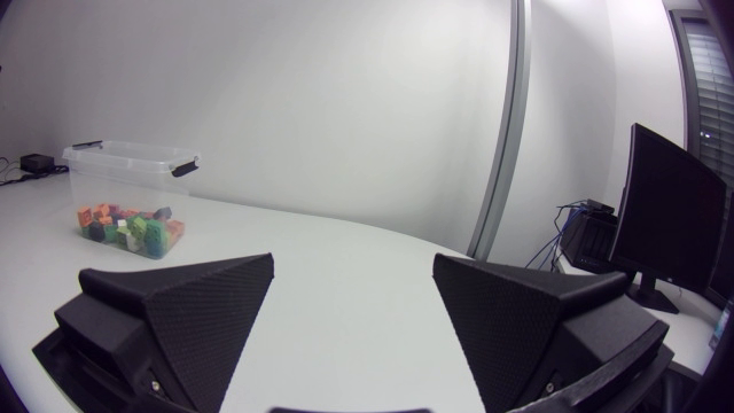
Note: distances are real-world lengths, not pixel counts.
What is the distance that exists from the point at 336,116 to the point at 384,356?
65.1cm

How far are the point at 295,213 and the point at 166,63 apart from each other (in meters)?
0.67

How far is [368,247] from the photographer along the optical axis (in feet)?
2.09

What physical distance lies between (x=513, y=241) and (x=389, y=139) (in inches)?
29.83

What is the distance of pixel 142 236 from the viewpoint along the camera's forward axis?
33.9 centimetres

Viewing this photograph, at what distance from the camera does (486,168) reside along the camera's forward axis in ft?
2.96

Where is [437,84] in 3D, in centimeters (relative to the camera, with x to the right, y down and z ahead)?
(26.9, -36.4, 78.8)

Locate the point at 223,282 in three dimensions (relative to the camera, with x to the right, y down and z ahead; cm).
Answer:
(-4.3, 2.9, 7.3)

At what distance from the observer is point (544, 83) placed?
2.816 ft

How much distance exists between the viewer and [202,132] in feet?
2.26

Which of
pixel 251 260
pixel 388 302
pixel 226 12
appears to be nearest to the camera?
pixel 251 260

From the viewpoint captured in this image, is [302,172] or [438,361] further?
[302,172]

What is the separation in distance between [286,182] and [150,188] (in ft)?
1.56

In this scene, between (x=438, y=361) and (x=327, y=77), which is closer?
(x=438, y=361)

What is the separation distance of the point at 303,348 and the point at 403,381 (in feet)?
0.42

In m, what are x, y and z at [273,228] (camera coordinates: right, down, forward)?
(-0.209, 0.089, 0.630)

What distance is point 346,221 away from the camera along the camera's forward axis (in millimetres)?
805

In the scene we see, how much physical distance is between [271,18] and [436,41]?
0.54 m

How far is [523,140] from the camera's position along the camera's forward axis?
0.91 m

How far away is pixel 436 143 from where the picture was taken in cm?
84.0

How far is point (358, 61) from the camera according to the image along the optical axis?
2.380 ft

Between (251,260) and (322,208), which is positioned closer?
(251,260)

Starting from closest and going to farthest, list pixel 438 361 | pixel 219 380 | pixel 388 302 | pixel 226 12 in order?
pixel 219 380 → pixel 438 361 → pixel 388 302 → pixel 226 12
